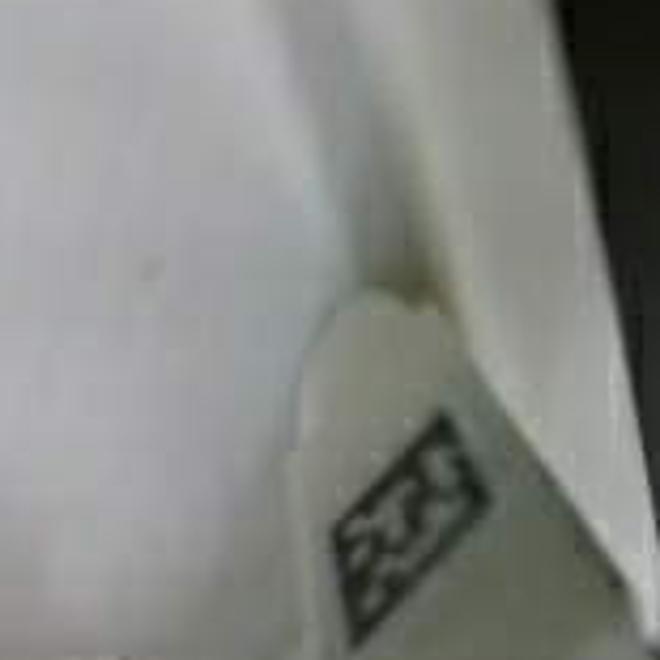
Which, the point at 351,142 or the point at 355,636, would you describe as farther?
the point at 351,142

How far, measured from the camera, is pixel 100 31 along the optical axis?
0.13m

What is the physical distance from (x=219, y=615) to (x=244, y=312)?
0.04 m

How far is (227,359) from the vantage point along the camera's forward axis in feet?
0.46

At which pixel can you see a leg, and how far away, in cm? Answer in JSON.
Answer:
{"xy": [423, 530], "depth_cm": 8.1}

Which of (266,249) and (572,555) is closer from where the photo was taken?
(572,555)

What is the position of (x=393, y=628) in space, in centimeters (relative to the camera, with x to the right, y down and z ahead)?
(0.7, 1.9, 7.4)

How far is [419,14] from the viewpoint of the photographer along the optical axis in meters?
0.11

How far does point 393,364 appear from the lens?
115 millimetres

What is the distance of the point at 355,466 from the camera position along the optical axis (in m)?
0.10

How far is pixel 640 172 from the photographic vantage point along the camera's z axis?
0.15 meters

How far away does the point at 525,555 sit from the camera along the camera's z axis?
6.8 centimetres

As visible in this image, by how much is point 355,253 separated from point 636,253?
0.218ft

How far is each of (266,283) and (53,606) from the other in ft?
0.19

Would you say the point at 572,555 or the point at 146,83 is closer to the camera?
the point at 572,555

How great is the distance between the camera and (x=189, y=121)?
0.13m

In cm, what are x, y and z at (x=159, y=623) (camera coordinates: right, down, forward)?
(-3.7, 3.6, 14.7)
